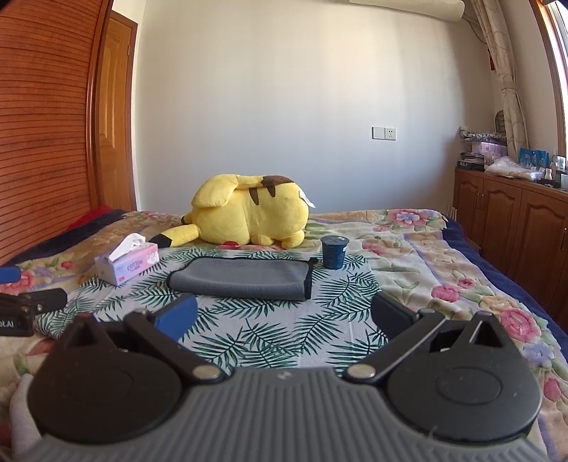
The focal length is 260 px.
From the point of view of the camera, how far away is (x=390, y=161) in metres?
1.672

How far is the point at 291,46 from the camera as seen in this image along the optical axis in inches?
59.08

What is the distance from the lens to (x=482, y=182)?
1.266 m

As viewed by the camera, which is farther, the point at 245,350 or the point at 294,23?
the point at 294,23

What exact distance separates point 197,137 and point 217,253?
1381mm

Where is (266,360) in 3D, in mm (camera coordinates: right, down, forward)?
(-26, 169, 323)

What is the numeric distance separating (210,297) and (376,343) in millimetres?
314

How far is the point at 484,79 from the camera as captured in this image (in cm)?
134.0

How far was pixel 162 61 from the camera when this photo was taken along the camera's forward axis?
1.591 m

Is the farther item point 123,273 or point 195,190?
point 195,190

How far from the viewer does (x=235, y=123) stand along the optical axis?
67.20 inches

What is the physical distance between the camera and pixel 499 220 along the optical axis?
1.110 meters

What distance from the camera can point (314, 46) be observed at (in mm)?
1483

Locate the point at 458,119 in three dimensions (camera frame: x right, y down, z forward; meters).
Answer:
(1.271, -0.839, 1.497)

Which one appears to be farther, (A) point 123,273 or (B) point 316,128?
(B) point 316,128

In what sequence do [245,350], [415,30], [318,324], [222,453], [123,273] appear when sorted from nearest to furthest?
[222,453] < [245,350] < [318,324] < [123,273] < [415,30]

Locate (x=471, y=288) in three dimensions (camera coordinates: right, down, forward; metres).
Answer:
(0.445, 0.132, 0.504)

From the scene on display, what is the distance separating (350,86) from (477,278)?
1.503 m

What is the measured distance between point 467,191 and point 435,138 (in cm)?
43.7

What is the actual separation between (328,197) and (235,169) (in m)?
0.683

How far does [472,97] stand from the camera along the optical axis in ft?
4.644

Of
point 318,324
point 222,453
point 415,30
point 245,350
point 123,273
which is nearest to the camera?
point 222,453

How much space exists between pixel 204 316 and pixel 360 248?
1.697 feet
